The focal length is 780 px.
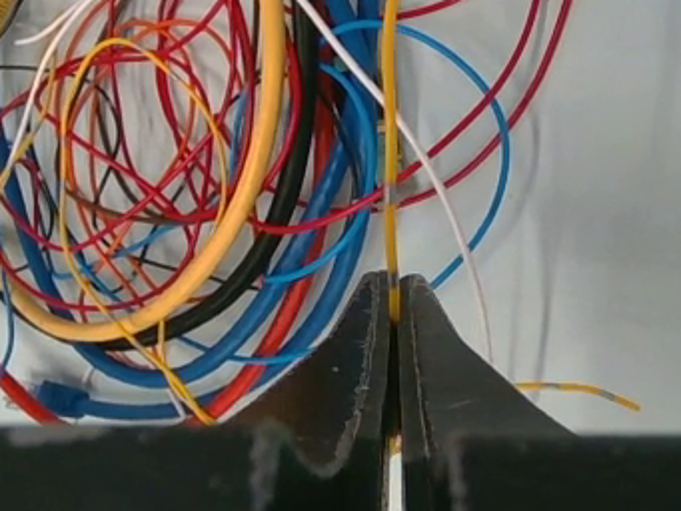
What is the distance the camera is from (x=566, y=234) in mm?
195

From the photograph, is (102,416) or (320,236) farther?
(102,416)

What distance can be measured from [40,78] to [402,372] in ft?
0.688

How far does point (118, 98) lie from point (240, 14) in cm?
7.8

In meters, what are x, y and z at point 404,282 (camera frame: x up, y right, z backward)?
(-0.005, 0.011, -0.135)

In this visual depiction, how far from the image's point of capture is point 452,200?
212 mm

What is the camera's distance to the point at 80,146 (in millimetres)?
281

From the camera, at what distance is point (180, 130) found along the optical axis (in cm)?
26.4

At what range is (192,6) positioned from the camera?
0.253m

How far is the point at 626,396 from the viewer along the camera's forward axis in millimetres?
193

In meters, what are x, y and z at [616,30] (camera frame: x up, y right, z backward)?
(0.053, 0.065, -0.178)

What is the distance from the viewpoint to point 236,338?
0.234 meters

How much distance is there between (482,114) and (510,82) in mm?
11

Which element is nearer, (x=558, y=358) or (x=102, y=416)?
(x=558, y=358)

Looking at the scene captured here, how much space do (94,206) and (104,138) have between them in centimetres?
3.2

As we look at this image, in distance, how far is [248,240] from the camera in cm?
24.7

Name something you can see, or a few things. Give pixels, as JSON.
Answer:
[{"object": "cables", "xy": [156, 114]}]

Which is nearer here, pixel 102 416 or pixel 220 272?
pixel 220 272
